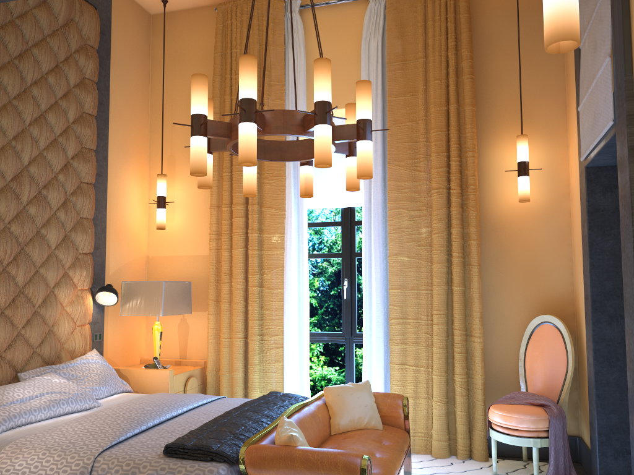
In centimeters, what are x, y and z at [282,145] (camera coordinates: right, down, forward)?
(-21, -64, 341)

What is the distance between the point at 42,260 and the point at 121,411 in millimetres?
1421

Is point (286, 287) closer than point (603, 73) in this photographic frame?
No

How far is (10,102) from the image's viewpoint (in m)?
3.82

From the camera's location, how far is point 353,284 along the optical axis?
16.8 ft

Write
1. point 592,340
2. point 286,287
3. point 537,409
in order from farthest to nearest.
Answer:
point 286,287 → point 537,409 → point 592,340

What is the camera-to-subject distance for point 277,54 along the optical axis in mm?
5061

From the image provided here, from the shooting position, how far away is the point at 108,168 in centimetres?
493

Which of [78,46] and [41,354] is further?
[78,46]

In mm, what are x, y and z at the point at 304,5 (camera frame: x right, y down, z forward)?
(-113, -2273, 5126)

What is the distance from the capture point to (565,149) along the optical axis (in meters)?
4.47

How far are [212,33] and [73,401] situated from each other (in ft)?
12.1

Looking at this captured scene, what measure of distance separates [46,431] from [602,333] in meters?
3.43

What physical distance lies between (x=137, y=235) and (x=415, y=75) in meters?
2.99

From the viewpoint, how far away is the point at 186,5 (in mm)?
5505

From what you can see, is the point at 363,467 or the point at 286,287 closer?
the point at 363,467

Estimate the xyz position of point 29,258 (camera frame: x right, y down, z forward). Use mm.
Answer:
(-2063, 66, 3937)

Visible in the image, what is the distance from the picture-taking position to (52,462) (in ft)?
8.97

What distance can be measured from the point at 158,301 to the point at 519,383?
10.0 feet

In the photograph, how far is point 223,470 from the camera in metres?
2.55

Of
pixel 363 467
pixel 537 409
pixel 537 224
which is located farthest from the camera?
pixel 537 224

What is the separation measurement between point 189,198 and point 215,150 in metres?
2.28

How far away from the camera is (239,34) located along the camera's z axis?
516 cm
